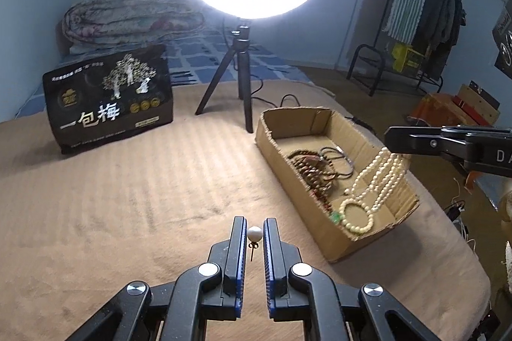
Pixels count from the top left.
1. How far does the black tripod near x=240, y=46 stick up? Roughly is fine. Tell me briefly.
It's 18 cm tall.
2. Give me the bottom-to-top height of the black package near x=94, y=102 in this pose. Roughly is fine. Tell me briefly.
Its top is 14 cm up.
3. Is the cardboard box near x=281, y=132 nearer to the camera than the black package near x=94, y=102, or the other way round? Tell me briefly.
The black package is closest.
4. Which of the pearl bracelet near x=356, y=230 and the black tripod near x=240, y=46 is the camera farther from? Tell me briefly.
The black tripod, I'd say.
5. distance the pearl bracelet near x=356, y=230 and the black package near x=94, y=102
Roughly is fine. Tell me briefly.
Estimated: 46 cm.
